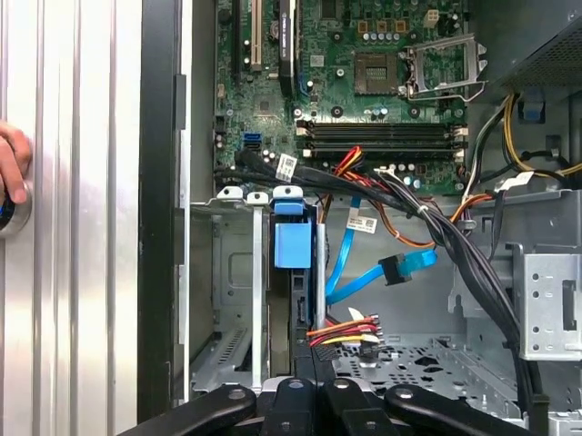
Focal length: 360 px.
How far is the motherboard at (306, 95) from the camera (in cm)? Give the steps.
Actual size ≈ 22.7 cm
Endpoints: (217, 95), (454, 97)
Size in the image = √((454 − 217)² + (97 − 95)²) = 237 px
Distance from the camera = focal length × actual size ÷ size in the image = 360 × 22.7 ÷ 237 = 34.5 cm
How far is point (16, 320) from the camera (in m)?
0.379
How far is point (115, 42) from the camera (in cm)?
38.0
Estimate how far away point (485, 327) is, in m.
0.316
